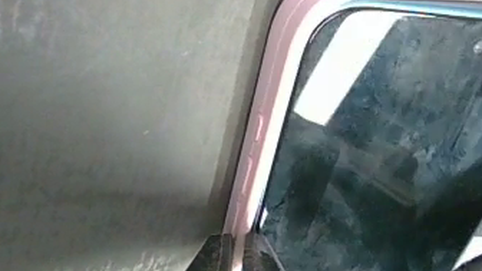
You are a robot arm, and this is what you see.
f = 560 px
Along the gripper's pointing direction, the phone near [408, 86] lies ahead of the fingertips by 23 millimeters.
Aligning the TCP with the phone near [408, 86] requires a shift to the right.
